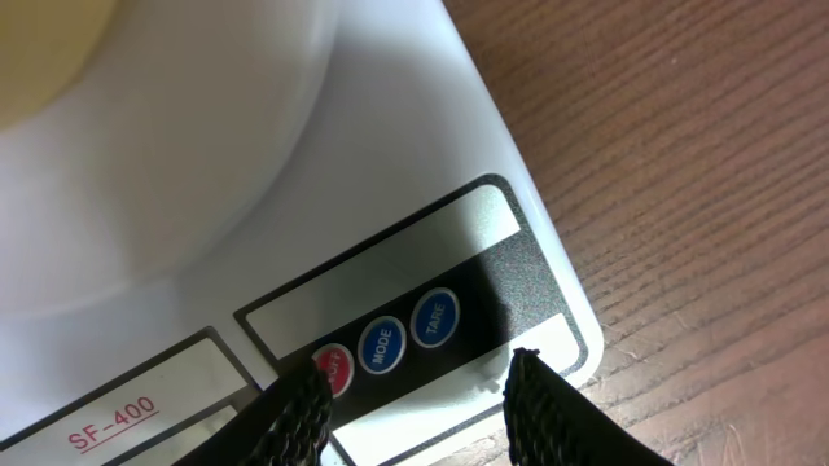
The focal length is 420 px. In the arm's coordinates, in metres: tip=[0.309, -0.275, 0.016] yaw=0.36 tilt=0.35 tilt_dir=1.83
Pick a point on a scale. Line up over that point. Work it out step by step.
Scale: pixel (390, 271)
Where the gripper would land: (412, 369)
Gap right in the image ≈ -0.006 m
Gap up in the image ≈ 0.025 m
Image right, in the arm's axes = (cos(yaw), sin(yaw)) = (cos(0.36), sin(0.36)) = (0.936, 0.352)
Image up, in the arm's axes = (-sin(yaw), cos(yaw)) = (-0.352, 0.936)
Move = gap right * image right + gap up * image up = -0.006 * (0.936, 0.352) + 0.025 * (-0.352, 0.936) = (-0.014, 0.021) m
Goal = tip + move = (0.309, -0.275) + (-0.014, 0.021) = (0.295, -0.254) m
Length of the move = sqrt((-0.014)^2 + 0.021^2) = 0.025 m
Lined up before moving (within 0.02 m)? 0.025 >= 0.02, so no
